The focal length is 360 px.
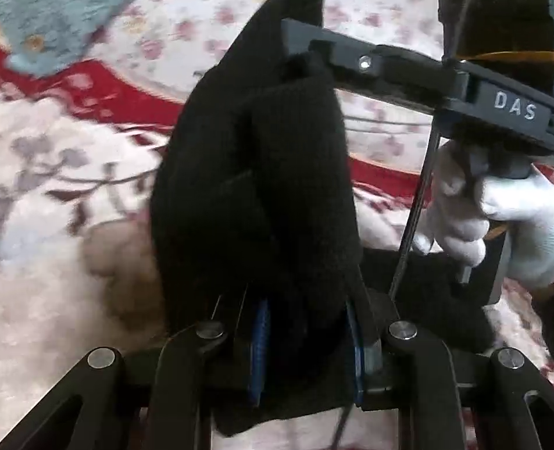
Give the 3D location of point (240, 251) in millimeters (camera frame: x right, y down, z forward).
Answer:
(-11, 8, 108)

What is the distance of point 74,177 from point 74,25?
0.747 feet

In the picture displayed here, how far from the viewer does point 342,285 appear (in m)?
0.10

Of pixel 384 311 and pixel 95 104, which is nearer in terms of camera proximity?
pixel 384 311

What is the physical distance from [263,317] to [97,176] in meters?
0.24

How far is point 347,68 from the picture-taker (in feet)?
0.37

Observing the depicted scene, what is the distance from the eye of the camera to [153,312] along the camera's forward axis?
225 millimetres

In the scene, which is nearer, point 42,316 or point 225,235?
point 225,235

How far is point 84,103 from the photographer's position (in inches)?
13.19

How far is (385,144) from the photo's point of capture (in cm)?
57.7

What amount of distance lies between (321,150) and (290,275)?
39 millimetres

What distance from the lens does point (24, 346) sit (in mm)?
166

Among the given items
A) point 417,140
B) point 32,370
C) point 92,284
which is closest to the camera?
point 32,370

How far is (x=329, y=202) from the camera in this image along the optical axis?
0.09 metres

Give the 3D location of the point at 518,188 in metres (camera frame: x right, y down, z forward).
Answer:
(0.117, -0.014, 0.145)

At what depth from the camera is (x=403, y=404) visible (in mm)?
67

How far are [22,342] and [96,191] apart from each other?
0.451ft

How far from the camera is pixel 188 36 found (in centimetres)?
41.4

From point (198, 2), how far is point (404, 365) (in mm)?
480

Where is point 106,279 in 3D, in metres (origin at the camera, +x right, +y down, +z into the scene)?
(-0.115, 0.039, 0.222)

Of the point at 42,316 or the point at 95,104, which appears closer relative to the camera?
the point at 42,316

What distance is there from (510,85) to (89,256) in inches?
10.07

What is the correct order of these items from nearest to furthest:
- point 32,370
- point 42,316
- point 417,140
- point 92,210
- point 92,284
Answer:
1. point 32,370
2. point 42,316
3. point 92,284
4. point 92,210
5. point 417,140
